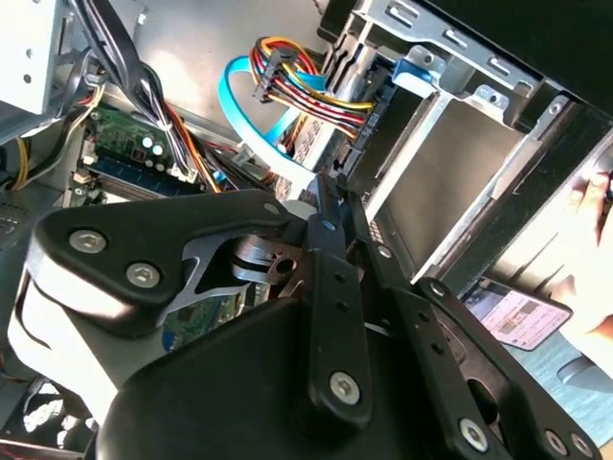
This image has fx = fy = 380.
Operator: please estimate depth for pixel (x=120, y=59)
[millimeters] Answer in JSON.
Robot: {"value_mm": 185}
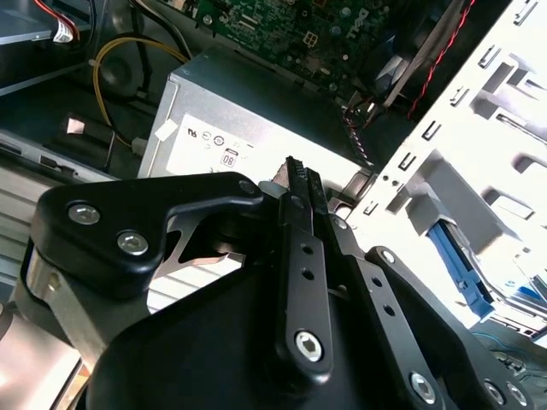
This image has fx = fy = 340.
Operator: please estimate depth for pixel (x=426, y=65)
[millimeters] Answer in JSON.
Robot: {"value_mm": 183}
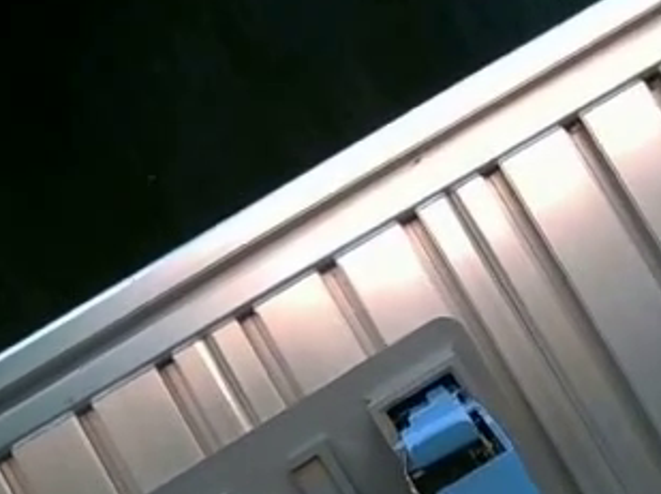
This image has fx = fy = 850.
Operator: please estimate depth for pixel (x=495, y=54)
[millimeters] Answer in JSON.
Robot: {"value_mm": 1163}
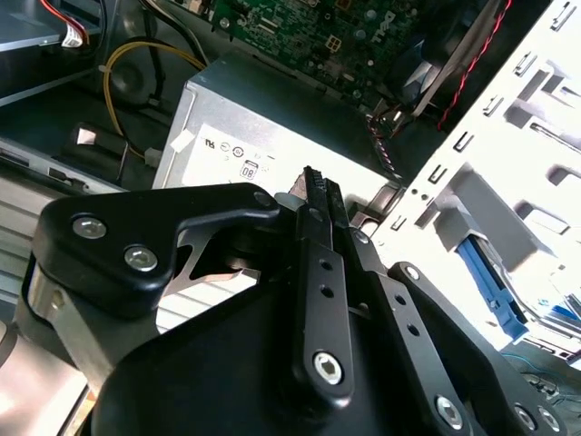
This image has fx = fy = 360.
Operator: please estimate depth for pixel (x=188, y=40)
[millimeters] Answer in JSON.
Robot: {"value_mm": 305}
